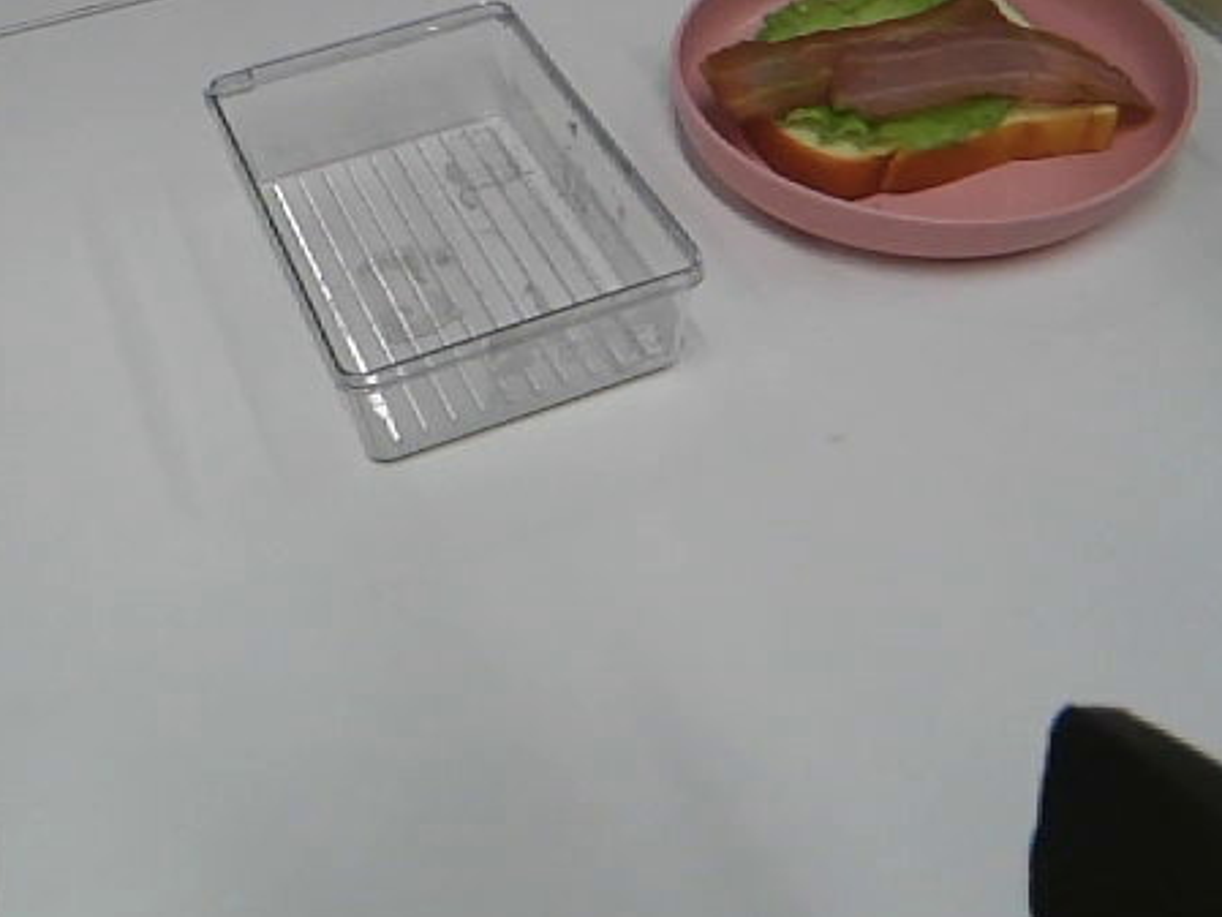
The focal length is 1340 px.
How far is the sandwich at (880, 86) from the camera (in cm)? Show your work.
Actual size ~ 14.4 cm
Edges: (735, 119), (1078, 43)
Size in the image = sqrt((1078 - 735)**2 + (119 - 43)**2) = 351 px
Distance from the camera = focal length * actual size / size in the image = 1340 * 14.4 / 351 = 55.0 cm
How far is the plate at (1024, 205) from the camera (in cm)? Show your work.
Actual size ~ 20.6 cm
Edges: (673, 92), (1196, 92)
Size in the image = 1196 - 673 = 523 px
Distance from the camera = focal length * actual size / size in the image = 1340 * 20.6 / 523 = 52.8 cm
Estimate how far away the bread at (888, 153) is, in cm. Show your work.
Actual size ~ 13.9 cm
Edges: (765, 161), (1110, 140)
Size in the image = sqrt((1110 - 765)**2 + (161 - 140)**2) = 346 px
Distance from the camera = focal length * actual size / size in the image = 1340 * 13.9 / 346 = 53.8 cm
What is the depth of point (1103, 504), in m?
0.444
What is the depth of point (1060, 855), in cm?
11.7
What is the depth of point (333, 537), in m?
0.453
